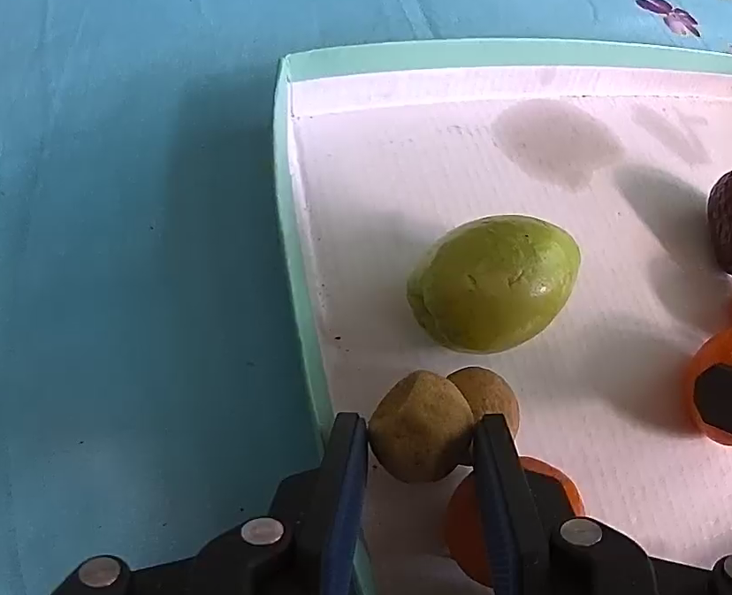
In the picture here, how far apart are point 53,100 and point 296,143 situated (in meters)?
0.122

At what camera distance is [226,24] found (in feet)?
0.773

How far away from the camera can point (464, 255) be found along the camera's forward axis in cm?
14.2

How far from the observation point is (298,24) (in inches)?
9.39

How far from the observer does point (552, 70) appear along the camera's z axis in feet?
0.699

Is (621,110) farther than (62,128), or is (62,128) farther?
(621,110)

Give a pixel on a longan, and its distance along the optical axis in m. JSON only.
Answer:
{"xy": [414, 438], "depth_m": 0.116}

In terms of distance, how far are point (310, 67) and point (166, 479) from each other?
14.8 centimetres

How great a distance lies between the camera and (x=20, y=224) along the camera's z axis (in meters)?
0.179

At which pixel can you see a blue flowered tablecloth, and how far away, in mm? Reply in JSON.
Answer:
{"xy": [7, 193], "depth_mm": 185}

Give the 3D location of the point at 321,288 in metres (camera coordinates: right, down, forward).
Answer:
(-0.014, -0.003, 0.173)

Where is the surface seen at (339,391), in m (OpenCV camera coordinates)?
(-0.008, 0.028, 0.158)

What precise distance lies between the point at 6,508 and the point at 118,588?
103 millimetres

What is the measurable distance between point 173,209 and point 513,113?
0.471ft

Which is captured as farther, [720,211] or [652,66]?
[652,66]

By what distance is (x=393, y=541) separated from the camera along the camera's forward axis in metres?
0.139

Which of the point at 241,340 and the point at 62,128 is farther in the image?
the point at 62,128

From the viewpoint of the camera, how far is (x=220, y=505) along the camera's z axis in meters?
0.141

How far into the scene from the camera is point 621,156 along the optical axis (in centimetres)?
21.1
